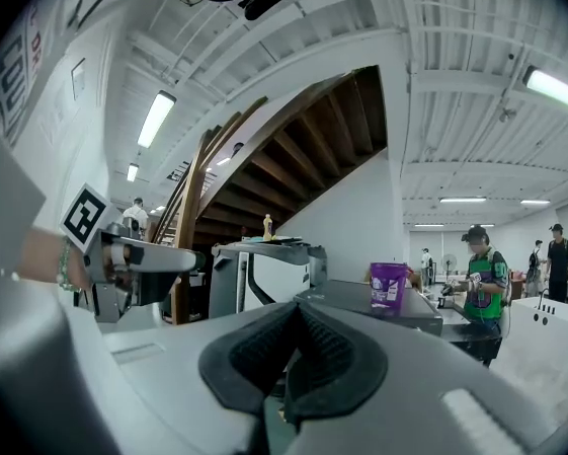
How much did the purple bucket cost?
I can't tell that from the photo.

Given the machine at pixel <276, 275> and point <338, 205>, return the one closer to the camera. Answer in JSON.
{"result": "machine at pixel <276, 275>"}

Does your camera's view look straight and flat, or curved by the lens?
It looks curved, with a strong wide-angle distortion that bends the ceiling and walls.

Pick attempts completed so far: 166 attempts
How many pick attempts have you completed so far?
166 attempts.

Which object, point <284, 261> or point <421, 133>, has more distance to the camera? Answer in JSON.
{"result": "point <421, 133>"}

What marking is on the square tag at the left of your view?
It has a black-and-white blocky pattern, like a fiducial marker.

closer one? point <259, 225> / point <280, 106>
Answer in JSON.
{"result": "point <280, 106>"}

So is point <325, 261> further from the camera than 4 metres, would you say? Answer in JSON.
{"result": false}

